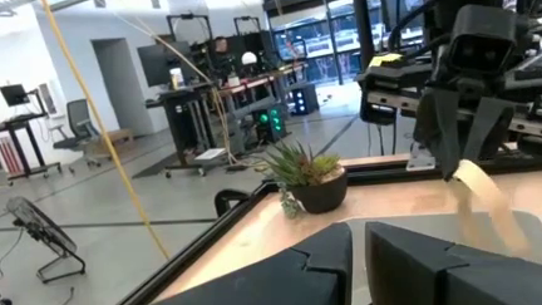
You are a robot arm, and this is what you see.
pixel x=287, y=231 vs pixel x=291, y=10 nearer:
pixel x=287, y=231
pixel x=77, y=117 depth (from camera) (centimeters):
575
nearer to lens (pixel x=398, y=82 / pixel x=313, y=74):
pixel x=398, y=82
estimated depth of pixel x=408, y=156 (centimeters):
79
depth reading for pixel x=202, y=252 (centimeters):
63
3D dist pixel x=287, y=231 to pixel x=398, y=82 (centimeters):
34
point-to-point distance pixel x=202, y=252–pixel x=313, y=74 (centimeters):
450
